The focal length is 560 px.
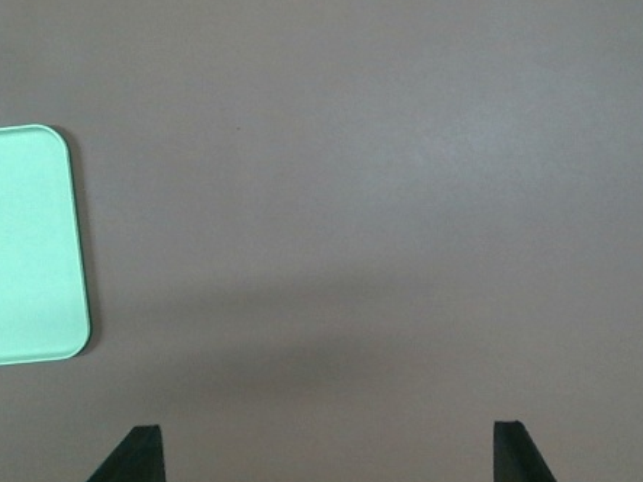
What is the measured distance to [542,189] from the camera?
0.601 meters

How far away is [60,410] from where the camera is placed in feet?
2.219

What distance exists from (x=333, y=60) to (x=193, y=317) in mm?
328

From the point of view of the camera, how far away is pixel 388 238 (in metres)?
0.623

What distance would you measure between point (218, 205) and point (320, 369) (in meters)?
0.217

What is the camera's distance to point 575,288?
1.981 ft

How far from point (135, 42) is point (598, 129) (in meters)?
0.523

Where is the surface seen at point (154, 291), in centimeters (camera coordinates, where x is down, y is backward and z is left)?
(5.6, -65.5, 18.8)

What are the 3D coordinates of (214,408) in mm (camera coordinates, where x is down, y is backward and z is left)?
(191, -656, 121)

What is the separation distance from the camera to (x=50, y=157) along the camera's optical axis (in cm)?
65.3

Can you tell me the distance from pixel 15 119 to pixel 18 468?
0.403 metres

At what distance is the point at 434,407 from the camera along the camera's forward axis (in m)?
0.629

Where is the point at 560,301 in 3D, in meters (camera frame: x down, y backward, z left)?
(0.067, -0.606, -0.266)

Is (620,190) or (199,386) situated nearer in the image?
(620,190)

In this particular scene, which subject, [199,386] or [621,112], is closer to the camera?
[621,112]

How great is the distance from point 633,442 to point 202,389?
0.491 meters

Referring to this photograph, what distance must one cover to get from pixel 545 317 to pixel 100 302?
0.502 meters

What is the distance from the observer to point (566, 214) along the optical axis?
0.599 m

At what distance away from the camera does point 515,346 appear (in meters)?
0.615

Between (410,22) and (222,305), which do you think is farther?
(222,305)

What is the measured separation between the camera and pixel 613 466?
2.008ft
